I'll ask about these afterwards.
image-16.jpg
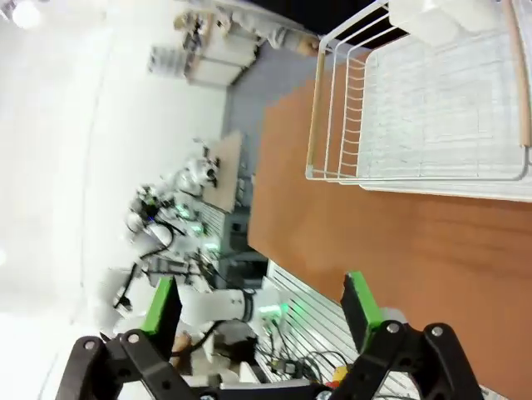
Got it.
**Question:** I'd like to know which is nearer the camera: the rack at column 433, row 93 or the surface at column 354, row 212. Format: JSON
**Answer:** {"result": "rack at column 433, row 93"}

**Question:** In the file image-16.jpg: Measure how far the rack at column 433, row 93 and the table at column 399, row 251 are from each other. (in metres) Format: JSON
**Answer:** {"result_m": 0.30}

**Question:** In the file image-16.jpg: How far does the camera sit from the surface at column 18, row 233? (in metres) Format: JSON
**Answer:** {"result_m": 4.23}

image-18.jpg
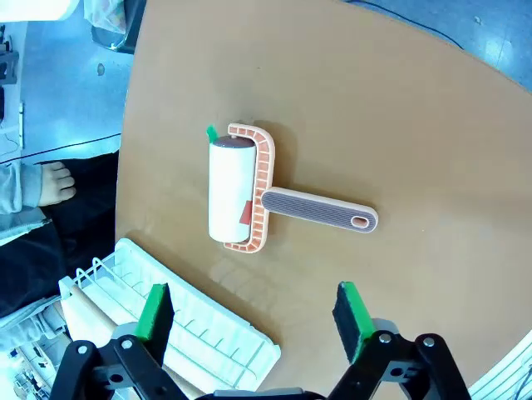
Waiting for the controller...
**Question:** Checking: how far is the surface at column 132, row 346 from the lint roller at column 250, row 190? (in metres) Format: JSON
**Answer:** {"result_m": 0.21}

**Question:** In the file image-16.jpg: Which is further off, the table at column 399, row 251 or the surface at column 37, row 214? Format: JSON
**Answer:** {"result": "surface at column 37, row 214"}

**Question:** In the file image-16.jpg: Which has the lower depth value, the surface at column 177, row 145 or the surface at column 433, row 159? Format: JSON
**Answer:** {"result": "surface at column 433, row 159"}

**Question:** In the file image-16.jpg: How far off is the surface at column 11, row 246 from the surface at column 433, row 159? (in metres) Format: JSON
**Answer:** {"result_m": 6.39}

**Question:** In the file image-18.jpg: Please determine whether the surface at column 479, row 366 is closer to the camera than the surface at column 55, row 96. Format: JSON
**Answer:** {"result": true}

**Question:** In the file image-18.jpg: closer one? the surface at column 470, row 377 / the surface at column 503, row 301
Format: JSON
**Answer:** {"result": "surface at column 503, row 301"}

